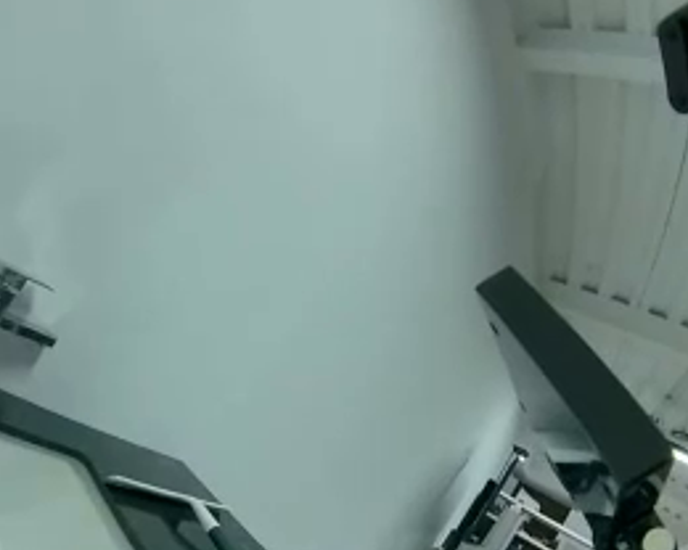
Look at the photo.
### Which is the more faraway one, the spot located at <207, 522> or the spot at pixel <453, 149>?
the spot at pixel <453, 149>

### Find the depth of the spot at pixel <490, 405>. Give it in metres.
approximately 2.59 metres

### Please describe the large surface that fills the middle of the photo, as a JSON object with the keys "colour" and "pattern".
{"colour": "pale grey-green", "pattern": "plain"}

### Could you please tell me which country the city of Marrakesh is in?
Morocco

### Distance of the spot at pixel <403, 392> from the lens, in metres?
approximately 1.47 metres

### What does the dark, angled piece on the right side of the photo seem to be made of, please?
Plastic or painted metal

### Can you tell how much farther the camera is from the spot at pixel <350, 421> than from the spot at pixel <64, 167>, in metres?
approximately 0.75 metres

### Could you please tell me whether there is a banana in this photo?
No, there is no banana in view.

